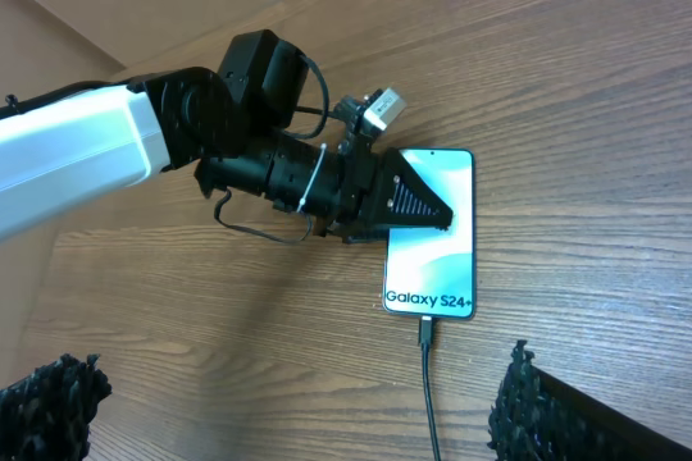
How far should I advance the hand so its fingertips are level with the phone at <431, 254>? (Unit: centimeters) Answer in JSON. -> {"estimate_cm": 26.3}
